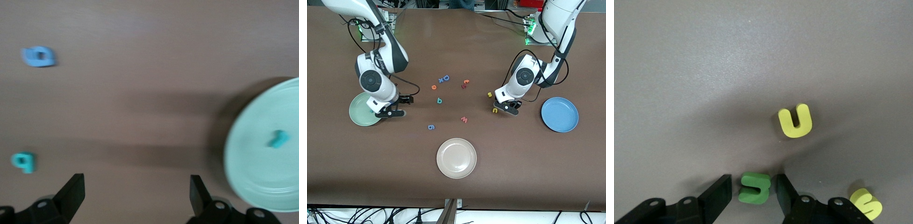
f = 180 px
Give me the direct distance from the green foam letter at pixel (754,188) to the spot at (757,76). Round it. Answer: 9 centimetres
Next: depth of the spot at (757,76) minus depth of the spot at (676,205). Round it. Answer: 3 centimetres
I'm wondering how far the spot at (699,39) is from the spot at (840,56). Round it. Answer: 11 centimetres
